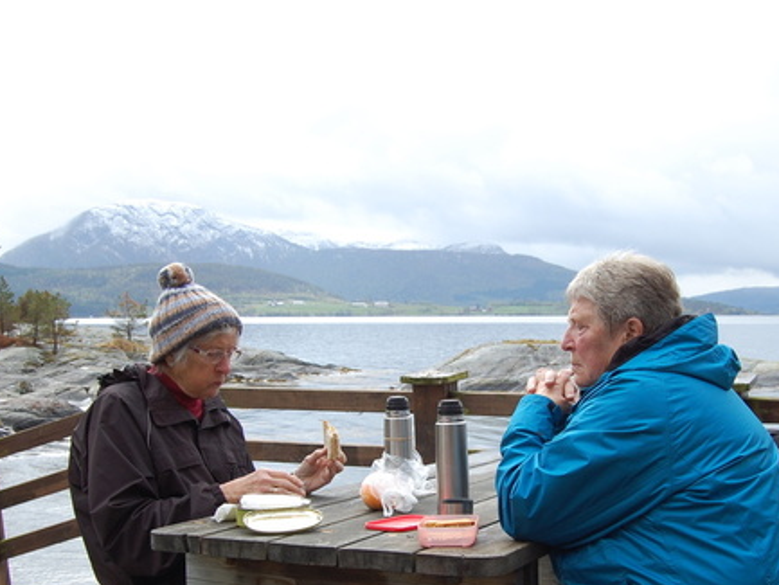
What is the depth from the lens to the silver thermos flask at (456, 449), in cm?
261.5
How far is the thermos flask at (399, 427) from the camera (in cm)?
304.5
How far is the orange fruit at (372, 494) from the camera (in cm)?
284.0
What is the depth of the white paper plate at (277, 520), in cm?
250.7
